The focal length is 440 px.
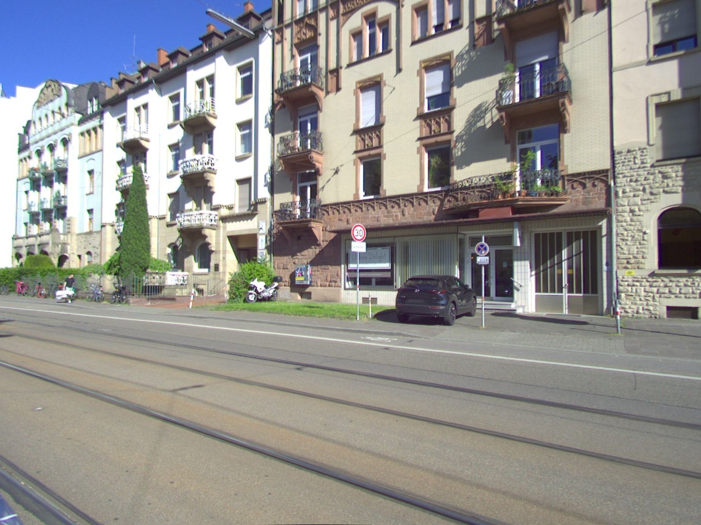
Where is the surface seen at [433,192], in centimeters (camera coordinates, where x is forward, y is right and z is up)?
(1950, 360, 301)

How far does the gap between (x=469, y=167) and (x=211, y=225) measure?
54.7 feet

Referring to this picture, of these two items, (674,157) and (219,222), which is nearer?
(674,157)

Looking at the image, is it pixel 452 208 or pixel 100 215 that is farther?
pixel 100 215

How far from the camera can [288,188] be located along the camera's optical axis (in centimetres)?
2431

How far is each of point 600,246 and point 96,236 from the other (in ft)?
121

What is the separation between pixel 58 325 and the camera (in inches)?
517

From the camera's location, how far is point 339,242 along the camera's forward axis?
2227 cm

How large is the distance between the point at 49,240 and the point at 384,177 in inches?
1229

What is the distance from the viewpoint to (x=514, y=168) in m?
16.9

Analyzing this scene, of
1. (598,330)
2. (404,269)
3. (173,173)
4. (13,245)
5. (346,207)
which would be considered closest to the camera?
(598,330)

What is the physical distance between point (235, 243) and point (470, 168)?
15275 millimetres

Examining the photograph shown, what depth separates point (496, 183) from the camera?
58.1 ft

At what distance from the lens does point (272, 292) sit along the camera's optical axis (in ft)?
76.1

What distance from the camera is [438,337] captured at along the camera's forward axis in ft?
40.1

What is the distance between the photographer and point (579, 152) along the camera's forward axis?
16521 millimetres

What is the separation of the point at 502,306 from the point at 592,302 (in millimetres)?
2987

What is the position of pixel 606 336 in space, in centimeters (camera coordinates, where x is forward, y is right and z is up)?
(1168, 651, -184)

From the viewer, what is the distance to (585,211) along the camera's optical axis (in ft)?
51.1

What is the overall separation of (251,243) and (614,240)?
18.8m

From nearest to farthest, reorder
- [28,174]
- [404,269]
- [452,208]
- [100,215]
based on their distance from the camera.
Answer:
[452,208]
[404,269]
[100,215]
[28,174]

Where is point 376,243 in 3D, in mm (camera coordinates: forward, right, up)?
(22040, 1253, 928)

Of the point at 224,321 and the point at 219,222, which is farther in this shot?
the point at 219,222
